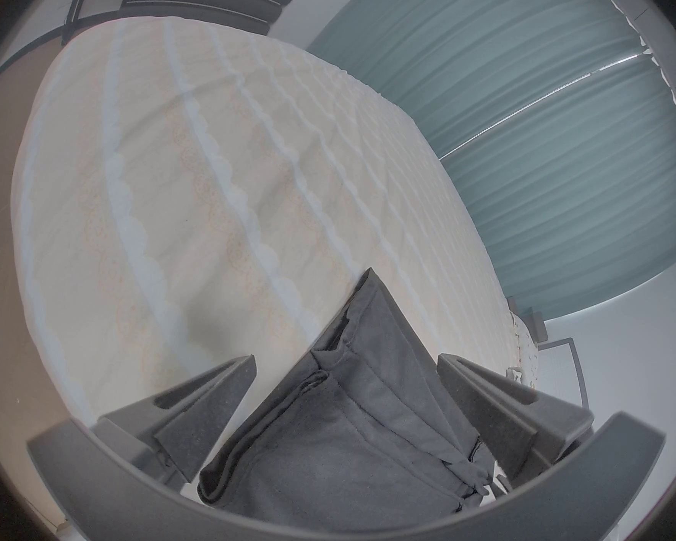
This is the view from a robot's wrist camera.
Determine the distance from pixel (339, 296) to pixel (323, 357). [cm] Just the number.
5.6

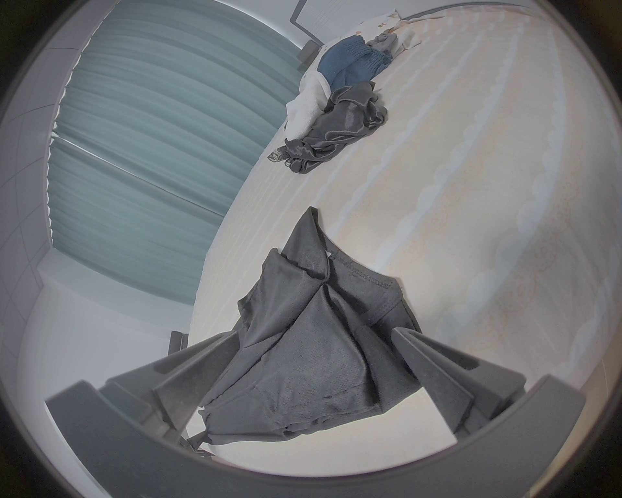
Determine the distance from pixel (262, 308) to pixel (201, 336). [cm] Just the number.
59.6

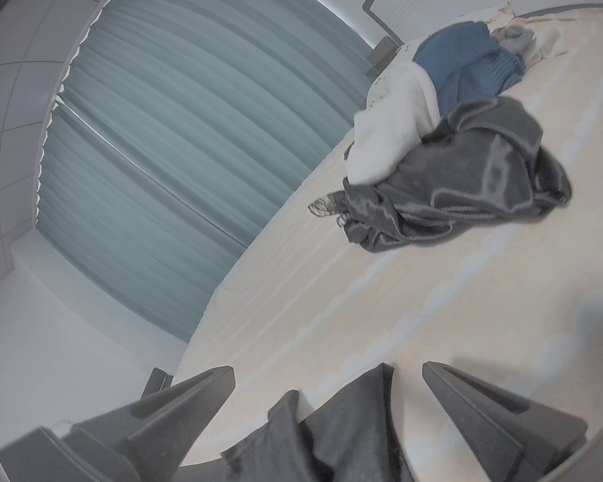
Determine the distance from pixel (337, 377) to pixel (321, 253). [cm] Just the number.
20.2

